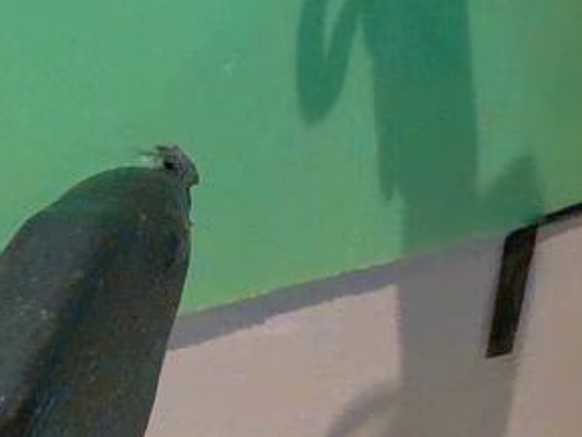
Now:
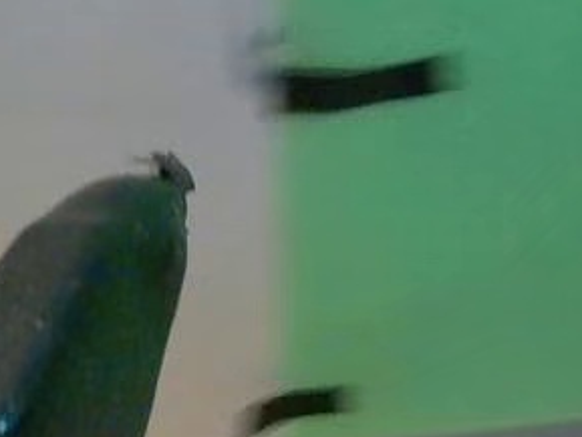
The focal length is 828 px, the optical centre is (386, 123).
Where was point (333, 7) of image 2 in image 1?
out of view
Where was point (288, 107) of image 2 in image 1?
out of view
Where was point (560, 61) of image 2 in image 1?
out of view
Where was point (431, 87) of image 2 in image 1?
out of view
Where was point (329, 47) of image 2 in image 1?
out of view
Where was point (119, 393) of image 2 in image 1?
on the gripper
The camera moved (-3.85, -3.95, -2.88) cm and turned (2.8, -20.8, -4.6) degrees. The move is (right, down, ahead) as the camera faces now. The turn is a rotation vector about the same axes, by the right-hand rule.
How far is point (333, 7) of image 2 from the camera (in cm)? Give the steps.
In image 1: out of view, so can't triangulate
Depth by eye ≈ 29.5 cm
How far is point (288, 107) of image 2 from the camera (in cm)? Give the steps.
In image 1: out of view, so can't triangulate
Depth by eye ≈ 31.1 cm
